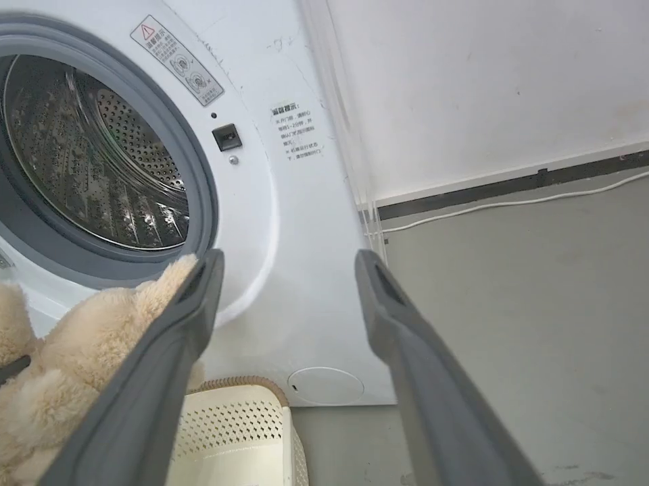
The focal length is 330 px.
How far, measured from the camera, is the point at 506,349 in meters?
0.578

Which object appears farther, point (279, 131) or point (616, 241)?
point (616, 241)

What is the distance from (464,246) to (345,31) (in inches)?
20.67

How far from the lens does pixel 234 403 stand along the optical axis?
0.493m

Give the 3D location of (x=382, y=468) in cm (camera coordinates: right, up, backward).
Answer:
(8.1, -32.1, -48.1)

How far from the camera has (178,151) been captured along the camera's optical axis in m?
0.297

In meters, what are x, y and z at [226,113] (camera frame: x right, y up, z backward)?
(-0.086, 0.115, -0.278)

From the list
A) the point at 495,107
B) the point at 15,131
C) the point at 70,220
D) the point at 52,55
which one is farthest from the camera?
the point at 495,107

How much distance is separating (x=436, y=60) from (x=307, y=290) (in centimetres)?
59.4

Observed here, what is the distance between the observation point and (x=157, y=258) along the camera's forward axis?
0.472 metres

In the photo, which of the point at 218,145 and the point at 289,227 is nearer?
the point at 218,145

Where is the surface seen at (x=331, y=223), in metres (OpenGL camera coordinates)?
(0.005, 0.020, -0.319)

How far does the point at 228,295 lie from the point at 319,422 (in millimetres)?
287

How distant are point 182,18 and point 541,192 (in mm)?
869

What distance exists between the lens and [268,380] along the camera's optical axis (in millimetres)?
457

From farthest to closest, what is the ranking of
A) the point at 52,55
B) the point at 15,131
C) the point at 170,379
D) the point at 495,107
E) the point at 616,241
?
the point at 495,107 → the point at 616,241 → the point at 15,131 → the point at 52,55 → the point at 170,379

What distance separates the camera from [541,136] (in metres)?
0.788

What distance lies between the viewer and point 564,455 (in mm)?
449

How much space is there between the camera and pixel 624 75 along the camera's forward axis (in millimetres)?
709

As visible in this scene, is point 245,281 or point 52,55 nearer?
point 52,55

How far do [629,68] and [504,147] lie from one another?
257 millimetres

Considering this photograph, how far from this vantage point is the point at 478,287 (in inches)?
27.12

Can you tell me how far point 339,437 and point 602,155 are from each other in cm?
82.1
